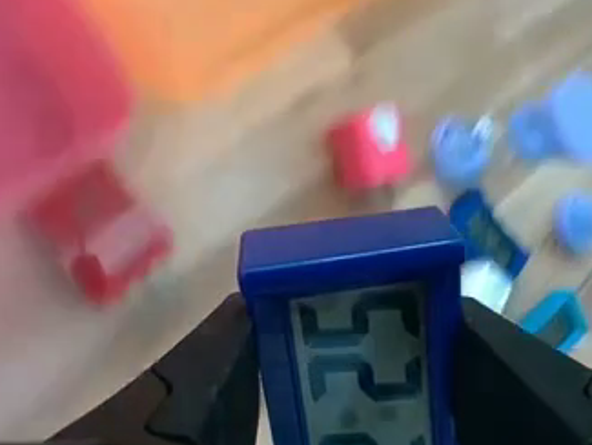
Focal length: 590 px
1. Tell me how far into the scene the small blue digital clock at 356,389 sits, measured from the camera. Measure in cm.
About 9.7 cm from the camera.
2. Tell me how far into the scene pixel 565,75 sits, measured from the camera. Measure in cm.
About 44.0 cm from the camera.
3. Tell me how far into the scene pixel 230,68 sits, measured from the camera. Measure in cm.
About 32.1 cm from the camera.
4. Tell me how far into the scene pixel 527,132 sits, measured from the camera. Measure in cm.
About 31.6 cm from the camera.
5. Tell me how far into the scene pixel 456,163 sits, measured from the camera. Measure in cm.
About 38.2 cm from the camera.
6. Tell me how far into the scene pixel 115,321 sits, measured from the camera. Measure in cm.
About 28.7 cm from the camera.
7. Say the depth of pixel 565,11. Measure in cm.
44.3 cm from the camera.
